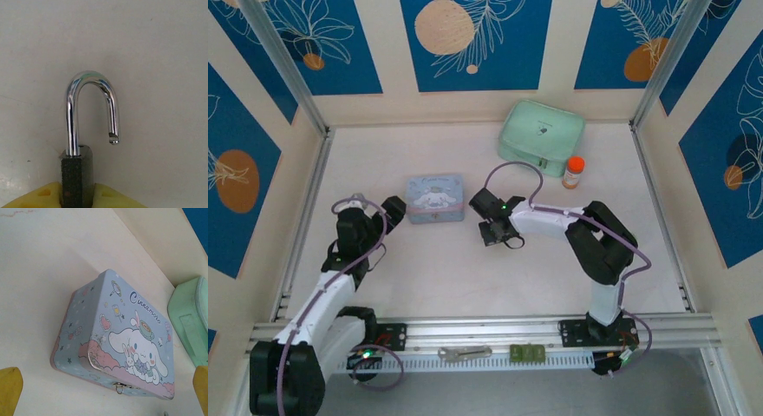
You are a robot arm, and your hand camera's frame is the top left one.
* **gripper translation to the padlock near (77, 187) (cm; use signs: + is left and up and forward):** 0, 2, -1
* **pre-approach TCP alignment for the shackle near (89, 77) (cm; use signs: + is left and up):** 0, 5
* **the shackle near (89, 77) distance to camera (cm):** 8
